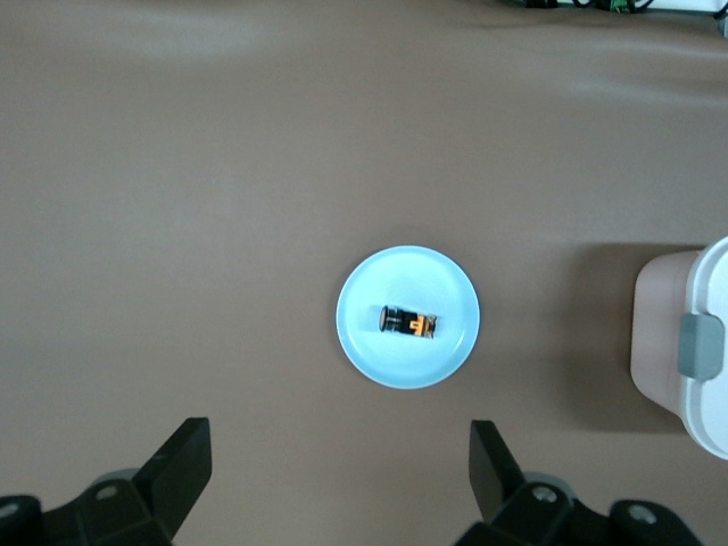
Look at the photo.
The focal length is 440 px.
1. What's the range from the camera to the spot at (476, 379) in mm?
Roughly 594 millimeters.
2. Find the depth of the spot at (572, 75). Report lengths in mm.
Roughly 580 millimeters.
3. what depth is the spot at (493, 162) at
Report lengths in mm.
Roughly 583 millimeters.
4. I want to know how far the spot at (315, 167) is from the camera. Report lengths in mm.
Roughly 580 millimeters.
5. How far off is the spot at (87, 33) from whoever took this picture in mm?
Roughly 568 millimeters.
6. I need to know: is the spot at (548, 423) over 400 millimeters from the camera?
Yes.
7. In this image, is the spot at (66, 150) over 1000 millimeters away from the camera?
No.
